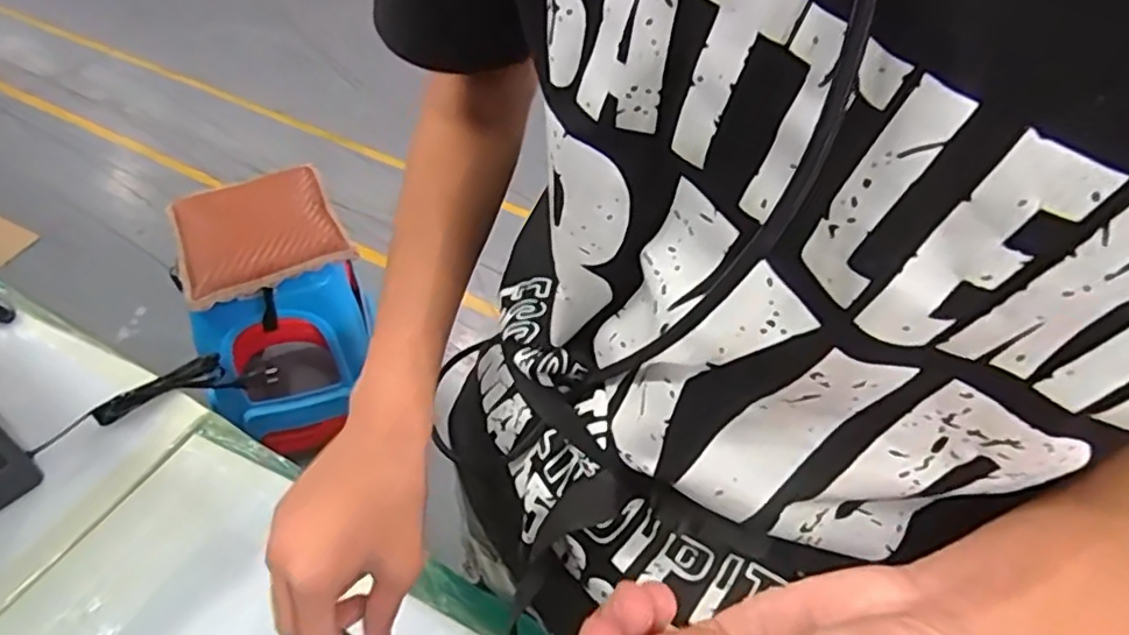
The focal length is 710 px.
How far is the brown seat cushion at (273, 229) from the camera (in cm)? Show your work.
Endpoints: (177, 274), (341, 224)
True size ≈ 31.2 cm
Size in the image = √((341 - 177)² + (274 - 224)²) = 171 px
Depth = focal length · true size / size in the image = 710 · 31.2 / 171 = 129.5 cm
